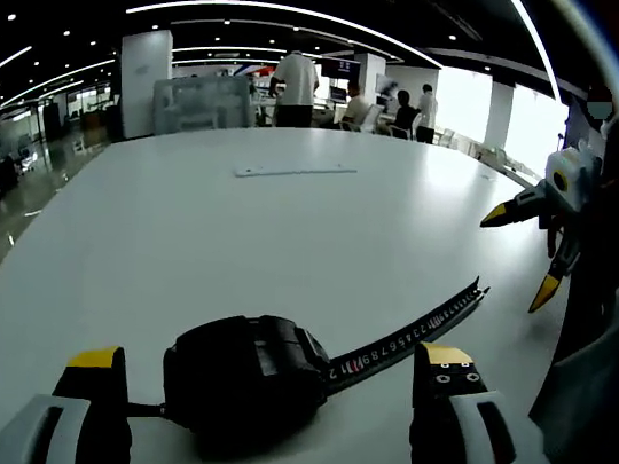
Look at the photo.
What's the distance between the blade @ (409, 336) and pixel (229, 265)?
1: 77.2 centimetres 2: 38.1 centimetres 3: 18.8 centimetres
3

Of the two, pixel (206, 146) and pixel (177, 286), which one is farther back?
1: pixel (206, 146) 2: pixel (177, 286)
1

Distance, pixel (102, 210) to the white table @ (216, 228)?
1: 22.3 centimetres 2: 11.3 centimetres
1

Is the blade @ (409, 336) in excess of 9.5 centimetres from the lens?
1: No 2: Yes
2

Between pixel (102, 210) and pixel (229, 265), what's closest to the camera?
1: pixel (229, 265) 2: pixel (102, 210)
1

Does the white table @ (216, 228) fall at a range of less than 51 centimetres from the camera?
1: Yes 2: No
1

Depth estimate for pixel (311, 211), please.
1: 34.8 centimetres 2: 97.6 centimetres 3: 58.3 centimetres
1

